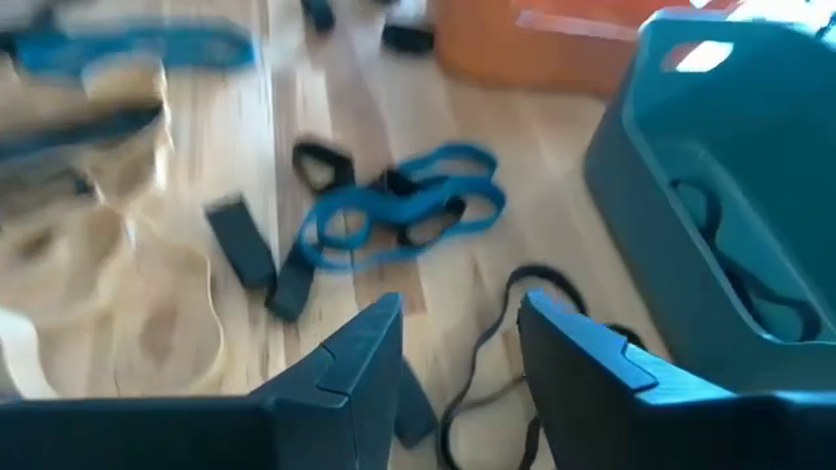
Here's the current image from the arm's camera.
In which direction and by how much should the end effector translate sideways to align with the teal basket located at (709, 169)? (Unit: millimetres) right 254 millimetres
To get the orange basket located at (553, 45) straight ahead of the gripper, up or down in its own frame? up
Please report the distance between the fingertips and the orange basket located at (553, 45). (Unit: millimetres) about 324 millimetres
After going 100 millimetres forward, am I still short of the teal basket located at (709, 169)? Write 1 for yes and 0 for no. 1
